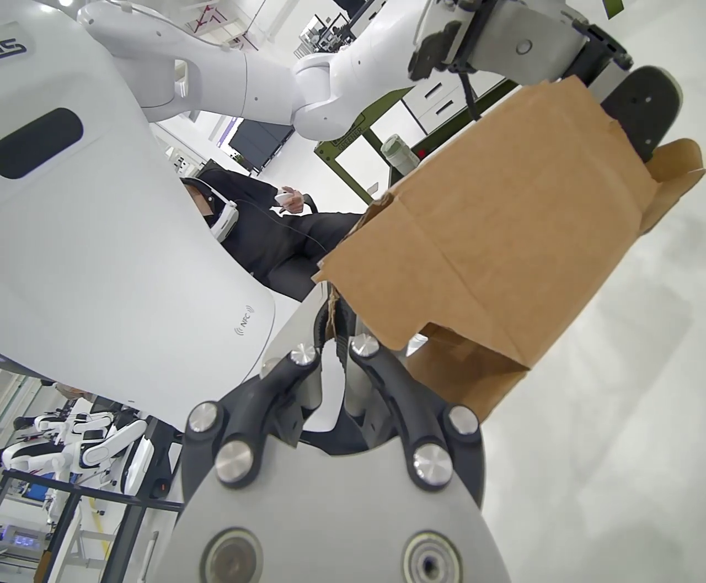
checking depth order, the spot at pixel [139, 404] or the spot at pixel [459, 289] nearer the camera?

the spot at pixel [459, 289]

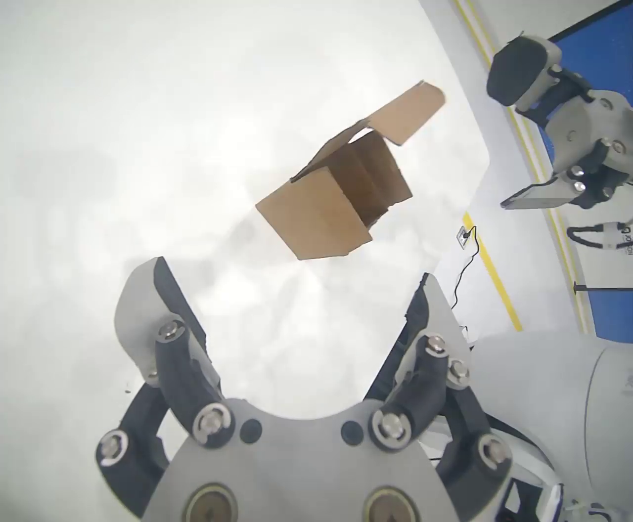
checking depth order, the spot at pixel [107, 383] or the spot at pixel [322, 372] nearer the camera?

the spot at pixel [107, 383]

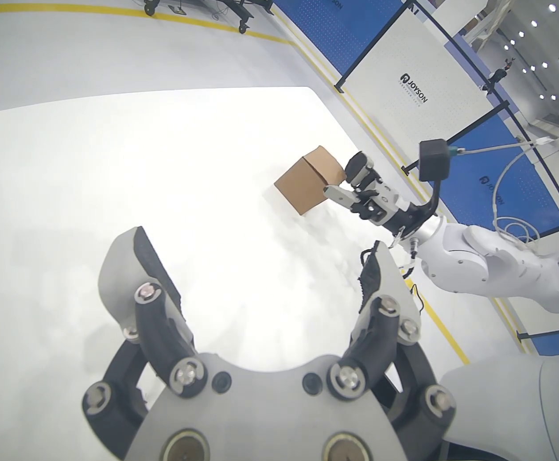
checking depth order, the spot at pixel [75, 77] or the spot at pixel [52, 150] nearer the camera?

the spot at pixel [52, 150]

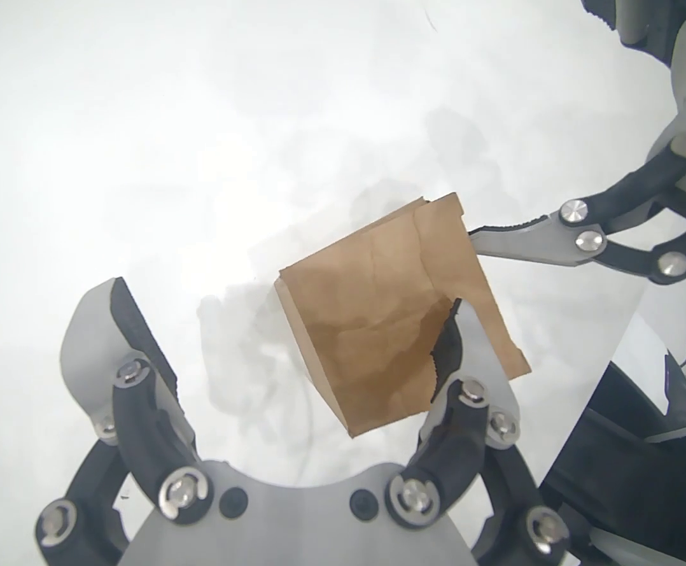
checking depth order, the spot at pixel [382, 332] or the spot at pixel [86, 506] nearer the camera?

the spot at pixel [86, 506]

